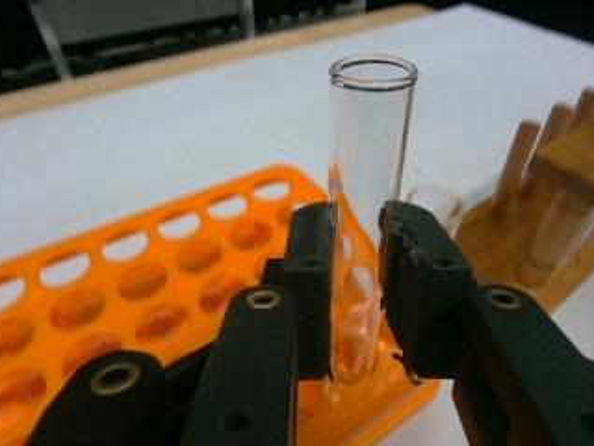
**Depth to the orange rack @ x=95, y=307, please. Answer in millimeters. Format: JSON**
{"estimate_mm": 151}

**What's the z-distance of point x=65, y=290 from the camera (millimeters)? Format: JSON**
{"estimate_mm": 151}

**Find which of point x=522, y=49 and point x=257, y=82 lies farther from the camera. Format: JSON**
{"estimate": "point x=522, y=49"}

**How far is point x=127, y=365 from me, looking through this camera (millimeters)? Format: JSON**
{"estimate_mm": 62}

**Distance of point x=127, y=365 relative to the orange rack @ x=95, y=307 (millimeters)? Format: JSON**
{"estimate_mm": 101}

